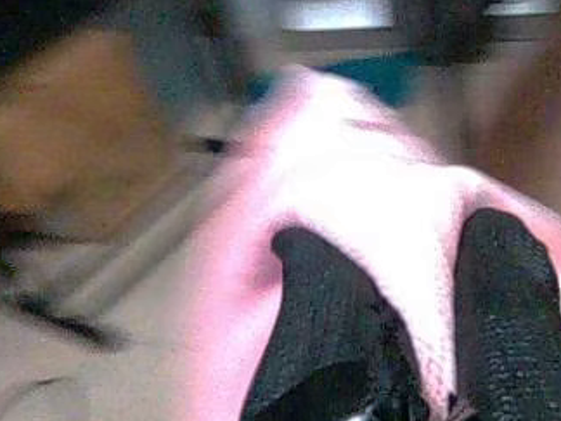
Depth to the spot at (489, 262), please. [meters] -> ~0.074 meters.
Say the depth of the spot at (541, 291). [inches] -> ~2.8 inches.
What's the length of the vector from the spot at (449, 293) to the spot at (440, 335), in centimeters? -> ~0.5 centimeters.
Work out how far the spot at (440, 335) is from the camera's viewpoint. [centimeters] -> ~6.8 centimeters.
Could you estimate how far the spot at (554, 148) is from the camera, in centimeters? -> ~46.8 centimeters.
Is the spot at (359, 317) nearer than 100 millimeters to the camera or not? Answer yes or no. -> Yes.
